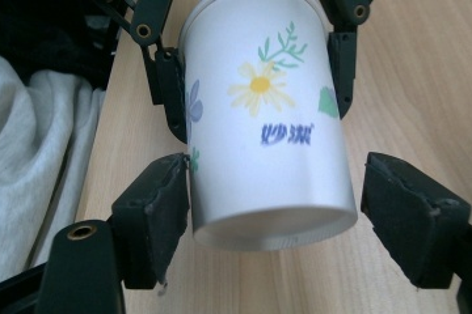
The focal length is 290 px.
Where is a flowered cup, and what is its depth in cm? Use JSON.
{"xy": [273, 195], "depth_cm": 6.8}
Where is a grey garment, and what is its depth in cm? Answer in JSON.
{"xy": [36, 118], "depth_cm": 23.4}
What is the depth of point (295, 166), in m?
0.070
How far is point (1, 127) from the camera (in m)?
0.213
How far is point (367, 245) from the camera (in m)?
0.170
